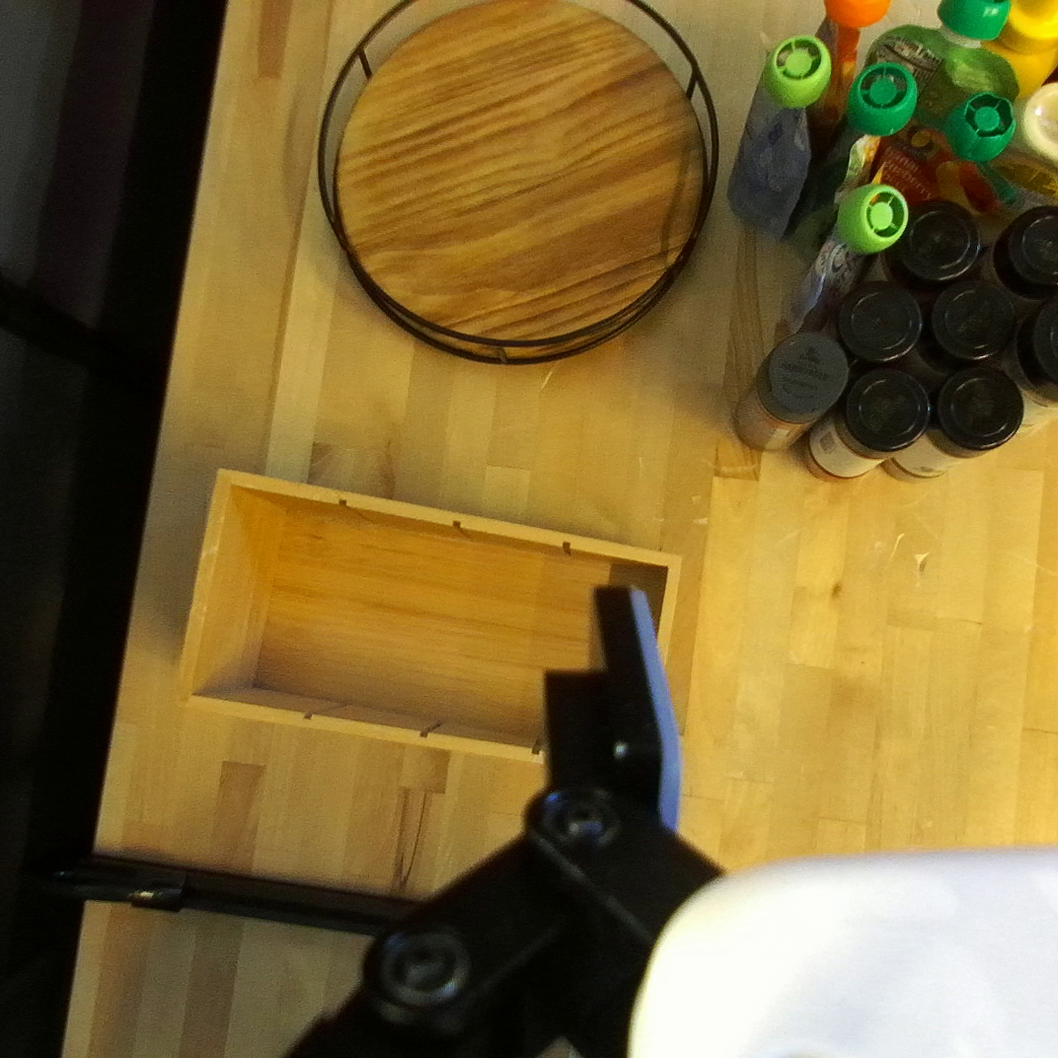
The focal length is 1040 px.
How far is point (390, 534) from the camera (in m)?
0.640
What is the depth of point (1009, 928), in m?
0.075
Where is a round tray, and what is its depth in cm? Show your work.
Pixel: (516, 146)
Opposite edges: (319, 181), (714, 181)
Apparent size = 714 - 319 = 395 px
Real size: about 24.6 cm
Distance = focal length * real size / apparent size = 1040 * 24.6 / 395 = 64.8 cm
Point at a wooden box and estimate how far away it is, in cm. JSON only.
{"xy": [391, 612], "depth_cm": 63.9}
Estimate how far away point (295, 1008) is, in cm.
63.1
